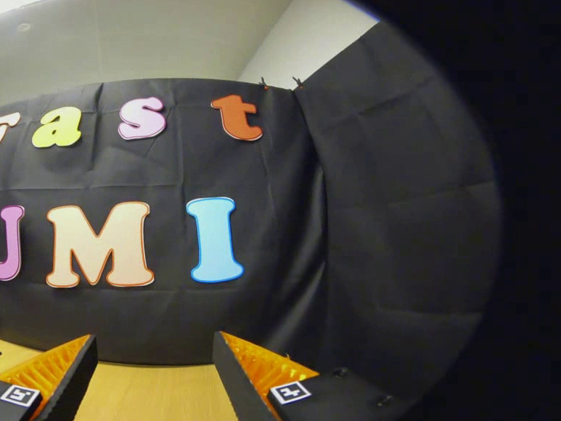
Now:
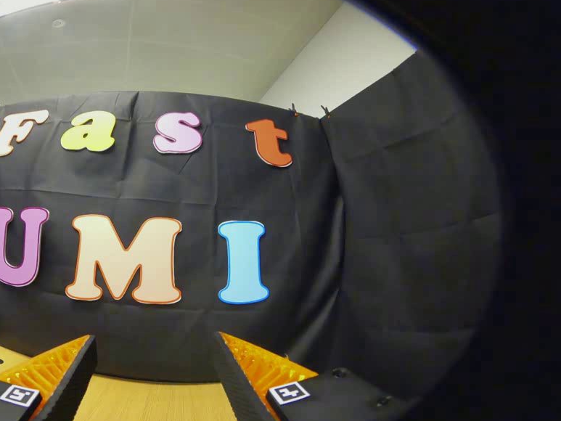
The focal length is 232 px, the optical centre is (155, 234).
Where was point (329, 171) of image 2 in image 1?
[304, 142]
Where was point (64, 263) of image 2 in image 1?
[43, 255]
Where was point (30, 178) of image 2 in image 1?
[7, 179]
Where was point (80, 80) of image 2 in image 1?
[55, 77]
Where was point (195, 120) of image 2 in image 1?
[158, 103]
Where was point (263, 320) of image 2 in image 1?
[241, 298]
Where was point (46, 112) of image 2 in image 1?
[17, 115]
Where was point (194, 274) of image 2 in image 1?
[166, 255]
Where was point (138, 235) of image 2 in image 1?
[108, 221]
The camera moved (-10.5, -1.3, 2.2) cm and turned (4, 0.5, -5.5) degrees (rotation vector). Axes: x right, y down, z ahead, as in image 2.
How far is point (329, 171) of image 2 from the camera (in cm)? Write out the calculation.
Match in image 1: (304, 142)
Lens distortion: too large to triangulate
Estimated depth ≈ 81.2 cm
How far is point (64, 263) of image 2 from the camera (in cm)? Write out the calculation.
Match in image 1: (43, 255)
Lens distortion: too large to triangulate
Estimated depth ≈ 67.8 cm
